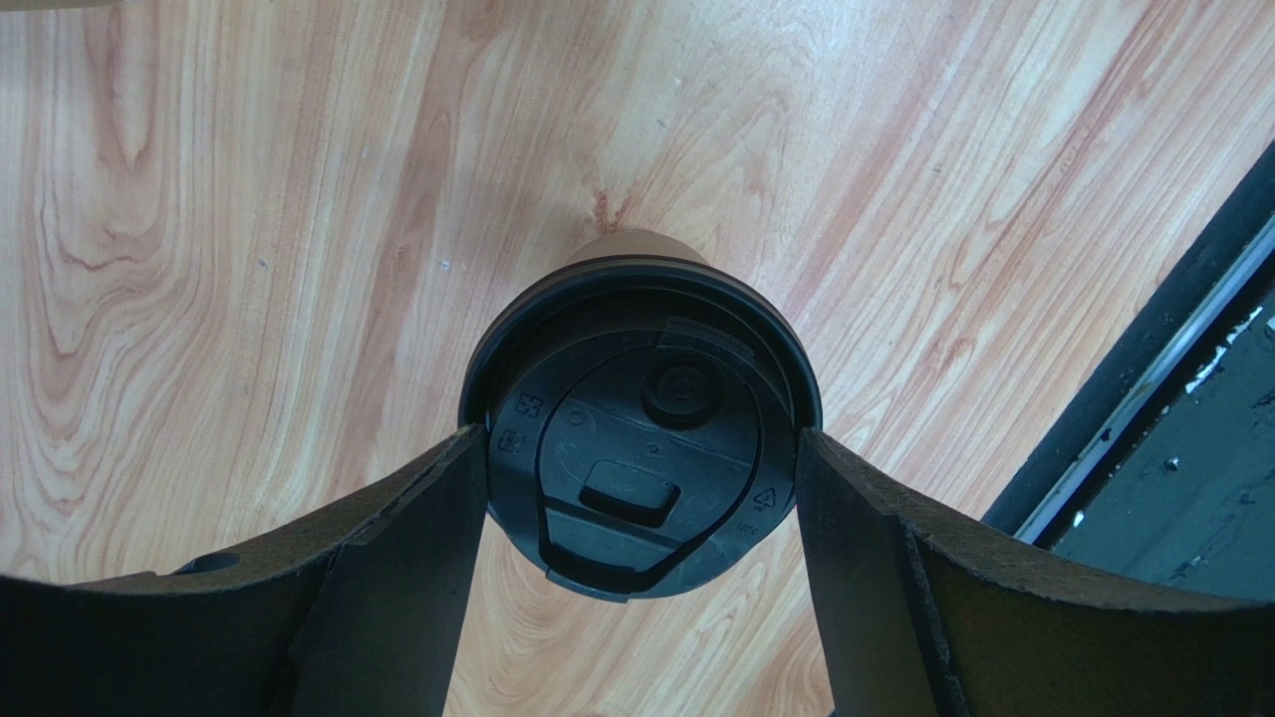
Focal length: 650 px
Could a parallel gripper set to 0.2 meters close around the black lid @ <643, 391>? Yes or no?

Yes.

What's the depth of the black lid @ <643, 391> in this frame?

0.140 meters.

